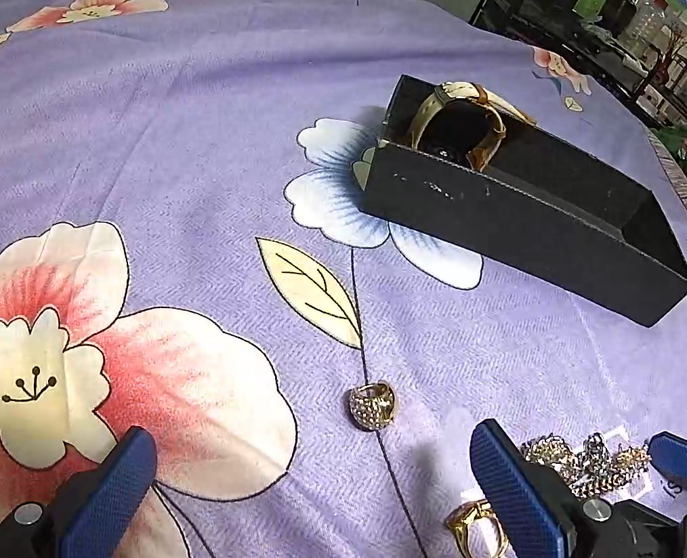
Prompt: From this vantage point, how far off is the spot at (414, 548)?
(A) 110 mm
(B) 680 mm
(C) 370 mm
(D) 202 mm
Response: A

Prompt: Measure the spot at (412, 49) to the spot at (567, 451), straight line.
(A) 328 mm
(B) 626 mm
Response: A

Prompt: Depth check: which is nearer the camera, the spot at (574, 92) or the spot at (1, 516)?
(A) the spot at (1, 516)
(B) the spot at (574, 92)
Response: A

Prompt: Depth to the spot at (173, 387), please.
(A) 270 mm
(B) 124 mm
Response: B

Prompt: How big is the depth gap between the spot at (412, 49) and the spot at (567, 451)?
(A) 181 mm
(B) 128 mm
Response: A

Prompt: How far from the camera would you say the spot at (467, 40) is?
(A) 654 mm
(B) 372 mm
Response: B

Prompt: The spot at (1, 516) is how far from the spot at (574, 92)?
(A) 1243 mm
(B) 326 mm
(C) 637 mm
(D) 2427 mm
Response: C

